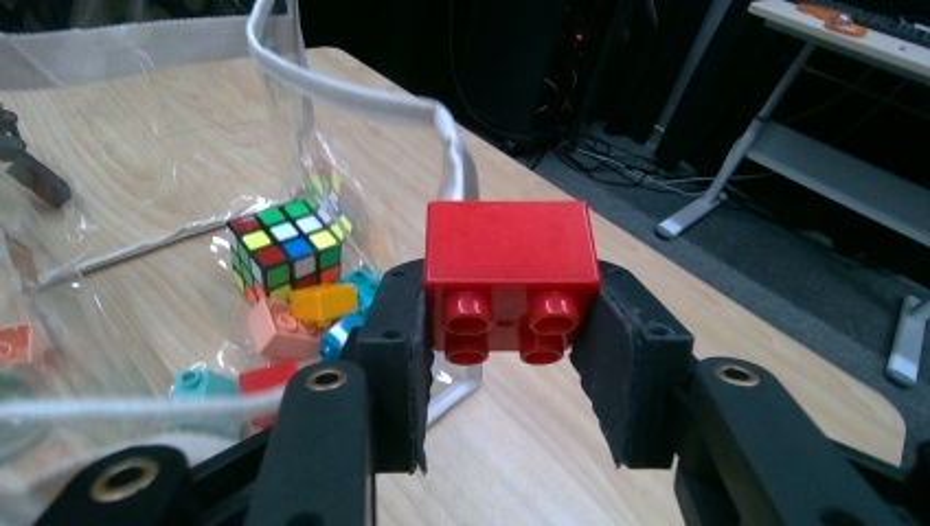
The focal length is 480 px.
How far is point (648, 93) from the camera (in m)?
2.107
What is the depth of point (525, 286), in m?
0.081
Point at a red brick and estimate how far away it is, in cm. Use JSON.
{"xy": [509, 266], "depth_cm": 8.2}
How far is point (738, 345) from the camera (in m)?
0.411
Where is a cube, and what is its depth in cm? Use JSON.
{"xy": [284, 242], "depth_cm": 31.2}
